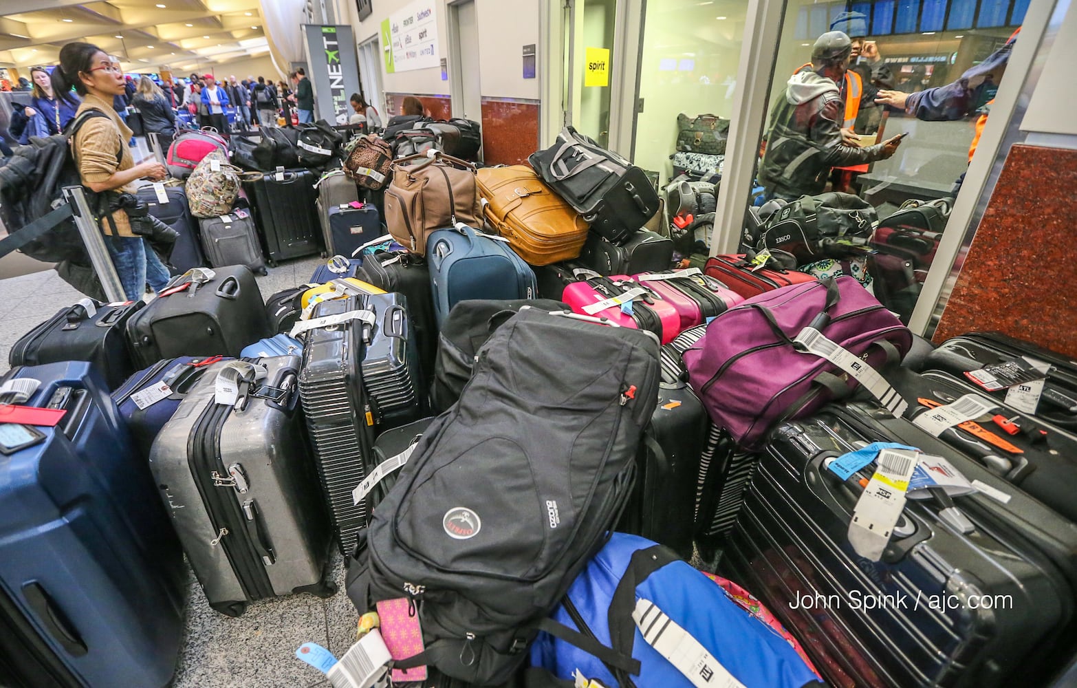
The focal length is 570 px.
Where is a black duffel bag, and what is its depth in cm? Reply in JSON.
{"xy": [597, 184], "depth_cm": 216.9}
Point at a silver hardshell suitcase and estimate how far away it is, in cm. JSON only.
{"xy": [245, 486], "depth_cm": 138.3}
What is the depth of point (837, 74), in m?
2.265
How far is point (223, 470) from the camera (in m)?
1.370
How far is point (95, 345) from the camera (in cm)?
177.2
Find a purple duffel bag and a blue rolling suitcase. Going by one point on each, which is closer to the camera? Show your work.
Purple duffel bag: pixel (776, 365), depth ≈ 127.4 cm
Blue rolling suitcase: pixel (154, 400), depth ≈ 154.6 cm
Comparison: 127.4 < 154.6
Answer: purple duffel bag
